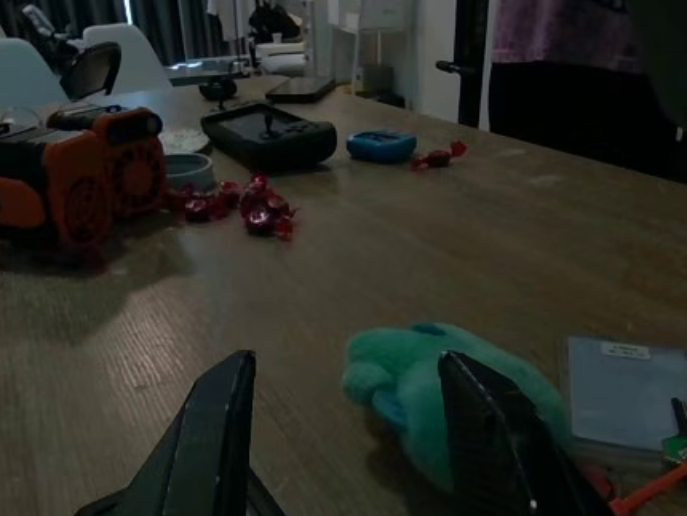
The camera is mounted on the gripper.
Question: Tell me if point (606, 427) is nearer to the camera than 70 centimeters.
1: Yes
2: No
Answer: 1: Yes

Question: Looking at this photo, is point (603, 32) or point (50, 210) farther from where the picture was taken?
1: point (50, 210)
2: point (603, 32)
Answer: 2: point (603, 32)

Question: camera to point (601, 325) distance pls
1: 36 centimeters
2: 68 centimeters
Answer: 1: 36 centimeters

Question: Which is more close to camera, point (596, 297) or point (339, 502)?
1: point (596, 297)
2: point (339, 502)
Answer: 2: point (339, 502)

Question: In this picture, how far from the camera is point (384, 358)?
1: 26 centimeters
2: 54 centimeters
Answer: 1: 26 centimeters

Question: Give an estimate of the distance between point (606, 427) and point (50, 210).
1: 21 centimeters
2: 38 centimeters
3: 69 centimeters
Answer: 2: 38 centimeters

